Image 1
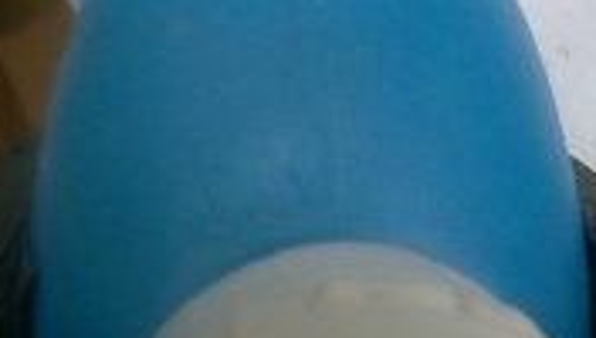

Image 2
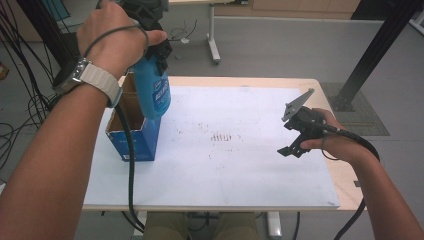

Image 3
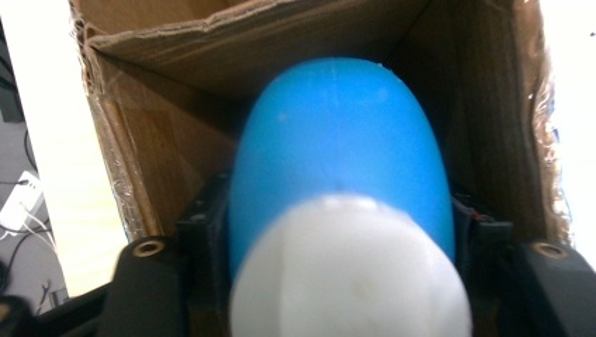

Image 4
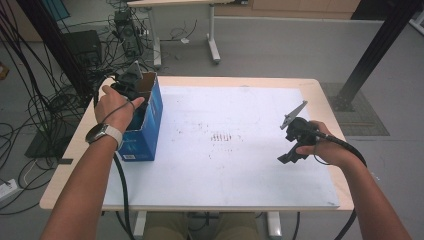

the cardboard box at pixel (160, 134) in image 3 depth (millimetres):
93
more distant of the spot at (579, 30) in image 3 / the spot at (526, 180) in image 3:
spot at (579, 30) in image 3
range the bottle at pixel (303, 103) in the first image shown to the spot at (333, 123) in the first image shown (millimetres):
4
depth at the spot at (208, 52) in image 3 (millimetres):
88
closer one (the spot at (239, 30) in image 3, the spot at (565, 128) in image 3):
spot at (239, 30) in image 3
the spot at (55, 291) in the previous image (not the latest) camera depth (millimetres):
1044
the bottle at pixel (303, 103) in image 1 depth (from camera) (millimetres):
77
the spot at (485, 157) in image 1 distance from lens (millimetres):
81
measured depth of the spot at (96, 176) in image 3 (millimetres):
273
